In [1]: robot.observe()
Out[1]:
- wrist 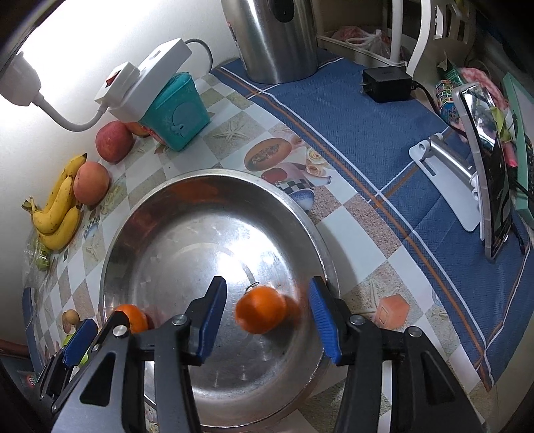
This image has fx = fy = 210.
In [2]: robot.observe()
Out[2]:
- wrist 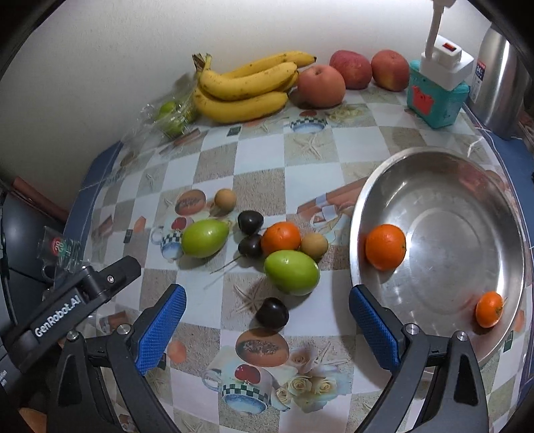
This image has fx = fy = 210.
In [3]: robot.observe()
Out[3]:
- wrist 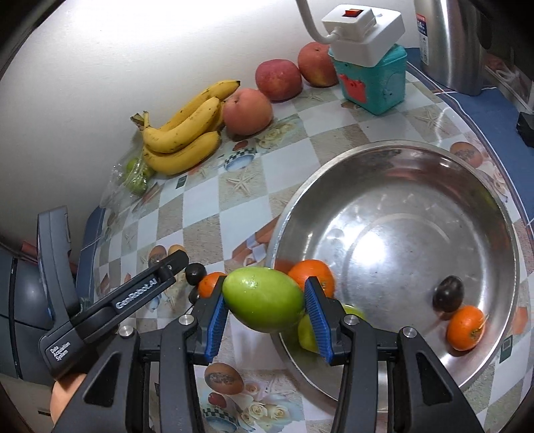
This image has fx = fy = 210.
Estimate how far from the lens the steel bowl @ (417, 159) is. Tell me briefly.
I'd say 14.4 cm.
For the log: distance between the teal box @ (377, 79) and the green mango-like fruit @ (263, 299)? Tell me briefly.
It comes to 23.7 cm.
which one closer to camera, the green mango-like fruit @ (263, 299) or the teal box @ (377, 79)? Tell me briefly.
That would be the green mango-like fruit.
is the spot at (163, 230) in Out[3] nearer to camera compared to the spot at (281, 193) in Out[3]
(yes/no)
no
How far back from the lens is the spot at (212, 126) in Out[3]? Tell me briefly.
Roughly 29.0 cm from the viewpoint.
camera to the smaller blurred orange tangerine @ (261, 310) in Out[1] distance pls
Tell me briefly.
It's about 12.8 cm away.
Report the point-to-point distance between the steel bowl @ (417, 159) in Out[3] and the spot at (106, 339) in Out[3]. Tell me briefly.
They're about 27.8 cm apart.
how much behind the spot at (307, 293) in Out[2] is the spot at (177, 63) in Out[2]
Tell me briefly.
Just about 13.8 cm.
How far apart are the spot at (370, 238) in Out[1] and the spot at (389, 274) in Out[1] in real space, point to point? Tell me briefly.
They're about 3.6 cm apart.
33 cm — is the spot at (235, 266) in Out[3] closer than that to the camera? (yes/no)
yes
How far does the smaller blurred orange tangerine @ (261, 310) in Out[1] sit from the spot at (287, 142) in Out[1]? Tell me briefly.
I get 16.9 cm.
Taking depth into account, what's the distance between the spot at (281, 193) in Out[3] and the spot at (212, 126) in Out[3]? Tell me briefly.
They're about 17.8 cm apart.
